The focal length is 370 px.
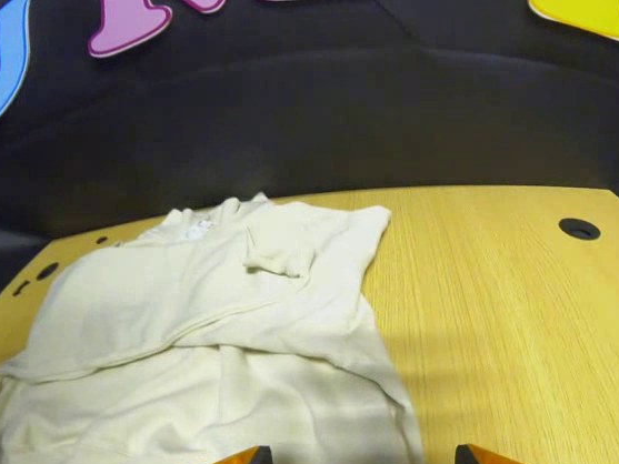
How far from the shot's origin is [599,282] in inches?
10.41

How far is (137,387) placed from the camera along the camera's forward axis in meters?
0.236

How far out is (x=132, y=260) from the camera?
416 mm

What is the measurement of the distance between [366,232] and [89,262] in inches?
13.67

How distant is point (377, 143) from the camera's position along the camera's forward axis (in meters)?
0.463

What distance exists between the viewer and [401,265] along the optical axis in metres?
0.347

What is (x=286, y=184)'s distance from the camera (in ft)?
1.748

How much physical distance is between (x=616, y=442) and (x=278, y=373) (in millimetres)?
247

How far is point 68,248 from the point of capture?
0.599 m

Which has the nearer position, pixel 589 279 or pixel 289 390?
pixel 289 390

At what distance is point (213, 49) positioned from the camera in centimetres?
36.8

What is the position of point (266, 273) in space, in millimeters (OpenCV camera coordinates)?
(-43, 46, 349)

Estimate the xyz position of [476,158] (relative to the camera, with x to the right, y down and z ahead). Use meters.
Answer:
(0.227, -0.128, 0.456)

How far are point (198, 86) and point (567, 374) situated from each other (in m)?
0.510

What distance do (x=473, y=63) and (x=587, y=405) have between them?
41.5 centimetres

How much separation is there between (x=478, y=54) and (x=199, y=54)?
1.062 feet

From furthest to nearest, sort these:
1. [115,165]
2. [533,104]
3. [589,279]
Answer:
[115,165] → [533,104] → [589,279]

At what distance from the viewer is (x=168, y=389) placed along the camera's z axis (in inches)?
9.13

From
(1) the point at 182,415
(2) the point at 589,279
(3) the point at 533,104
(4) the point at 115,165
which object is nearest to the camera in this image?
(1) the point at 182,415

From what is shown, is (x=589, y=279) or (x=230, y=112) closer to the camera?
(x=589, y=279)

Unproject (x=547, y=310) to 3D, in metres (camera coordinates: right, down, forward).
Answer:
(0.203, 0.067, 0.249)

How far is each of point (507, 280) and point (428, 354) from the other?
127 mm

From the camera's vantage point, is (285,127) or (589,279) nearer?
(589,279)
